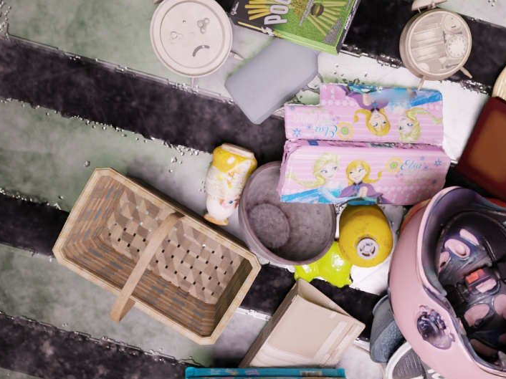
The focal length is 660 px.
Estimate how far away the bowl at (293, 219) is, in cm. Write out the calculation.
Edge pixels: (246, 181), (328, 250)
Actual span ≈ 14.6 cm
Span in the image = √((328 − 246)² + (250 − 181)²) = 107 px
Depth = focal length × actual span / span in the image = 660 × 14.6 / 107 = 90.1 cm
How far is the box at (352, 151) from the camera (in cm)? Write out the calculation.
Edge pixels: (281, 162), (450, 161)
Actual span ≈ 22.0 cm
Span in the image = √((450 − 281)² + (162 − 161)²) = 169 px
Depth = focal length × actual span / span in the image = 660 × 22.0 / 169 = 85.9 cm
